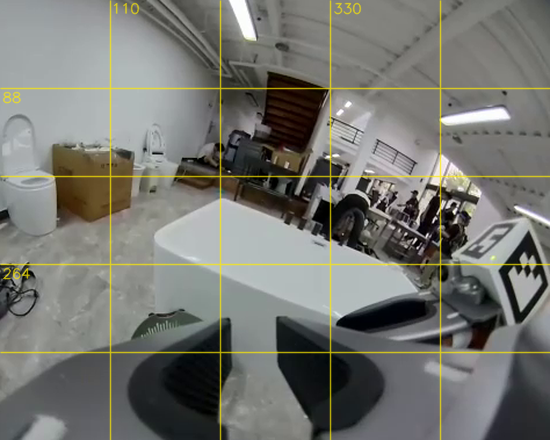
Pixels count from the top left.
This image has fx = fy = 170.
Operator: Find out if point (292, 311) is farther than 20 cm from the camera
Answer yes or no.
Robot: Yes.
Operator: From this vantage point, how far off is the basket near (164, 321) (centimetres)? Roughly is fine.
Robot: Around 54 cm.
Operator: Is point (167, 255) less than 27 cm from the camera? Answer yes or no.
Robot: No.
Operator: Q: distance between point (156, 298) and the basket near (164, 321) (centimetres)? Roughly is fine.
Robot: Around 11 cm.
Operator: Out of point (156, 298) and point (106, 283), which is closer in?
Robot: Point (156, 298).
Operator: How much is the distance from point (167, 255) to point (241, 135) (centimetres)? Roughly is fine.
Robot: Around 421 cm.
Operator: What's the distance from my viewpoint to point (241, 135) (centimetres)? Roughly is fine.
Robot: Around 406 cm.
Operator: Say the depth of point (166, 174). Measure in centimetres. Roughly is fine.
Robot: Around 245 cm.
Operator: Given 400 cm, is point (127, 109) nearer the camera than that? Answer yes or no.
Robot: Yes.
